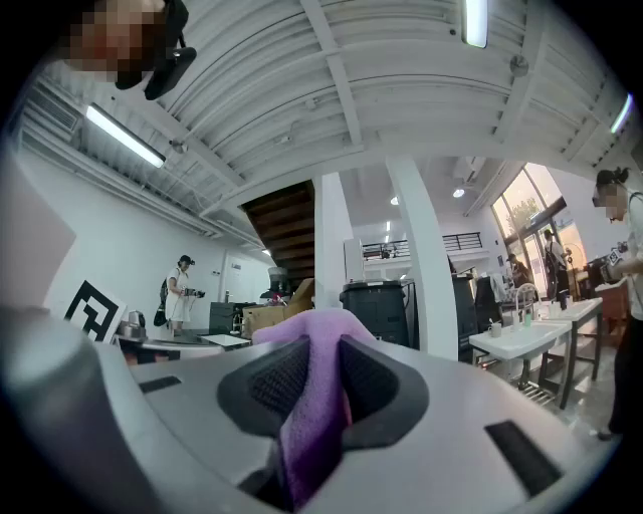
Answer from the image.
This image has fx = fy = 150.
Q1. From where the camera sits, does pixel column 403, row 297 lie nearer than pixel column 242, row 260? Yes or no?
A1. Yes.

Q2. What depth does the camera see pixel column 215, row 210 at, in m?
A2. 2.12 m.

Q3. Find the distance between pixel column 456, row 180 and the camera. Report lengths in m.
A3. 3.80 m.

